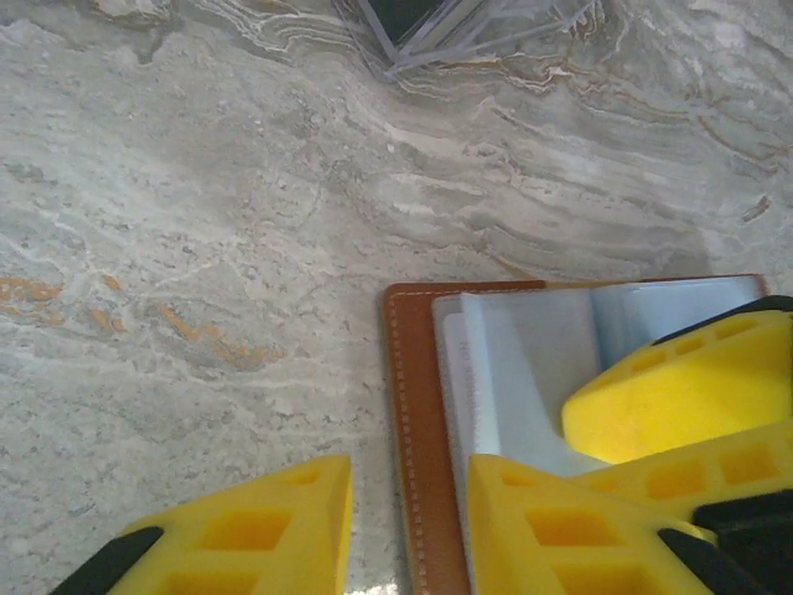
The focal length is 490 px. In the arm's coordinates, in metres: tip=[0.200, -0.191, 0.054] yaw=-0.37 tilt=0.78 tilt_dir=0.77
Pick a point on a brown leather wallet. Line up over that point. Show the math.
Brown leather wallet: pixel (439, 570)
Where the gripper would land: (348, 464)
Error right in the picture ≈ 0.023 m
Error up in the picture ≈ -0.027 m
Picture right, in the arm's axes = (cos(yaw), sin(yaw)) = (cos(-0.37), sin(-0.37)) = (0.932, -0.362)
Picture up, in the arm's axes = (-sin(yaw), cos(yaw)) = (0.362, 0.932)
Move = error right × picture right + error up × picture up = 0.023 × (0.932, -0.362) + (-0.027) × (0.362, 0.932) = (0.012, -0.033) m
Goal = tip + move = (0.200, -0.191) + (0.012, -0.033) = (0.212, -0.224) m
Distance to move = √(0.012² + (-0.033)²) = 0.035 m
Already lined up (within 0.02 m)? 0.035 ≥ 0.02, so no
